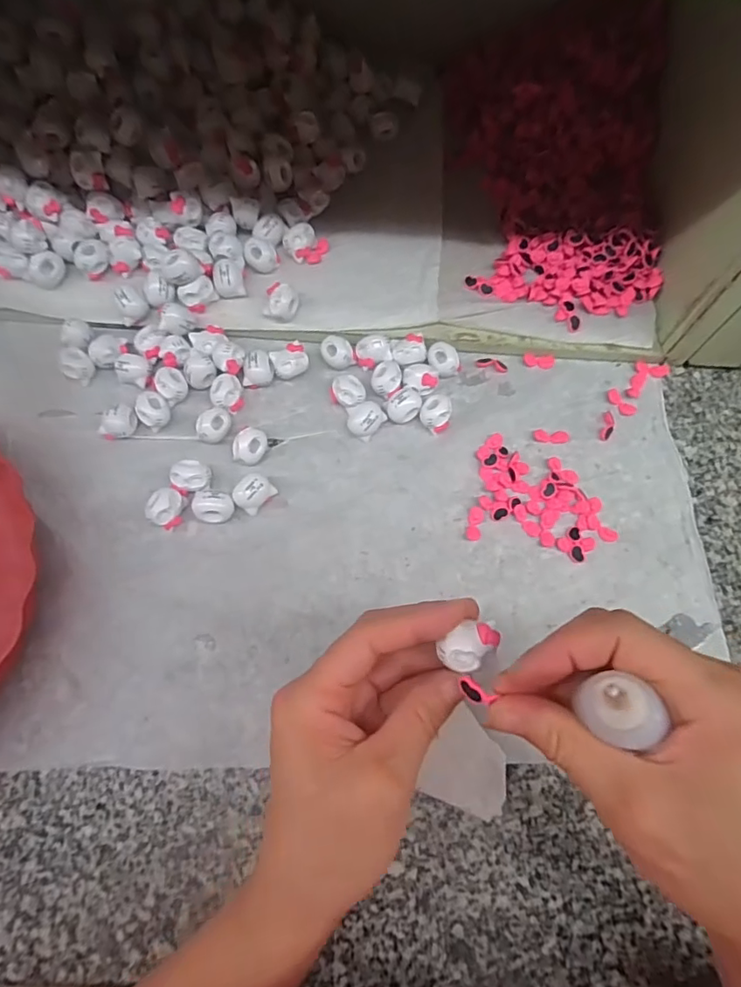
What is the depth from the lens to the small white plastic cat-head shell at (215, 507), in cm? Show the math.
Opposite edges: (190, 507), (235, 507)
Actual size across the view ≈ 3.0 cm
Size in the image = 235 - 190 = 45 px
Focal length ≈ 530 px
Depth = focal length × actual size / size in the image = 530 × 3.0 / 45 = 35.3 cm
